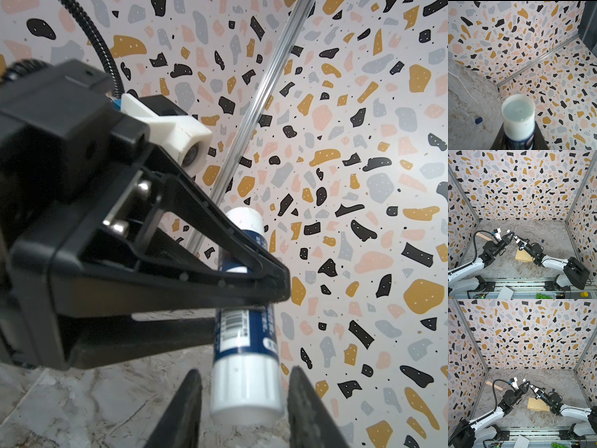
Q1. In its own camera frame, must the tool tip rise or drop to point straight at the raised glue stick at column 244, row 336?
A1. Up

